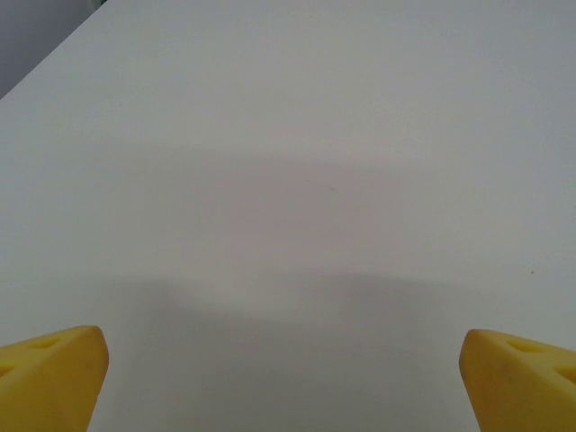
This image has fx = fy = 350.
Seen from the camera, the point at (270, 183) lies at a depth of 19.7 cm.
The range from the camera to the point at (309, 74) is 26.0 cm.
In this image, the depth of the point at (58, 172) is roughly 21.0 cm.
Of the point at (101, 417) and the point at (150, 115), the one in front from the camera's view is the point at (101, 417).
